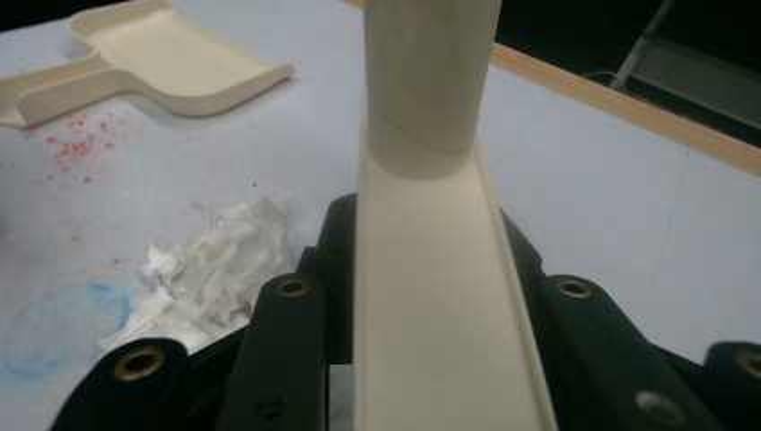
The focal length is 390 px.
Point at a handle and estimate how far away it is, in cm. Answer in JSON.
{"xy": [43, 94], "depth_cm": 25.2}
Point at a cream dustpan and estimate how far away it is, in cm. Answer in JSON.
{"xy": [157, 58], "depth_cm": 32.6}
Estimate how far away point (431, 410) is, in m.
0.061
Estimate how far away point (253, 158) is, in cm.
26.0
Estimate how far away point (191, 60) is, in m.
0.330
